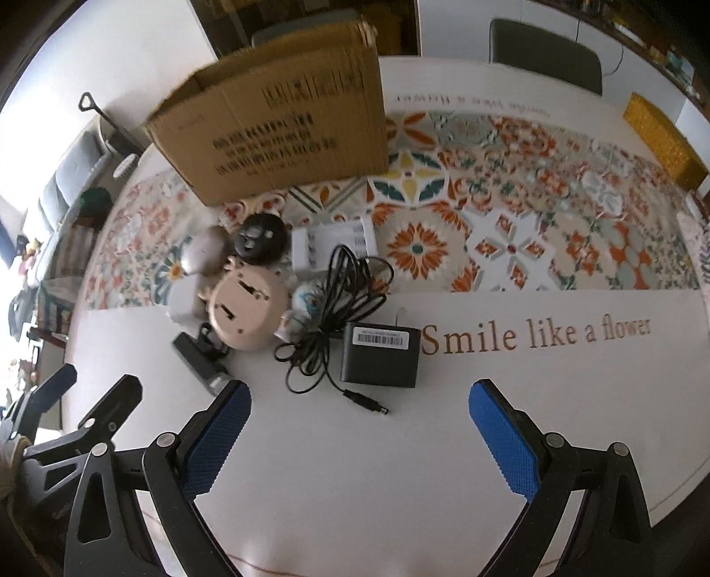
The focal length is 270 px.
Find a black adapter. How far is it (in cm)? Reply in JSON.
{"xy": [380, 355], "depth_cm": 17.8}
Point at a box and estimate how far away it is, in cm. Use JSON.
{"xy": [289, 111], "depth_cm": 18.3}
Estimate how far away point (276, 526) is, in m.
0.166
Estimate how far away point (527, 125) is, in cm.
28.7
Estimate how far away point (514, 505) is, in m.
0.146
